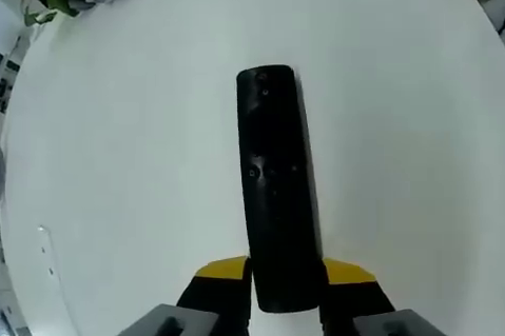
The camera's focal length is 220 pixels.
Input: How wide is the long black remote control located at [288, 268] from the gripper's point of view?
Output: approximately 3.5 cm
Input: How far does the camera sit from the long black remote control located at [288, 268]?
Output: approximately 10.3 cm
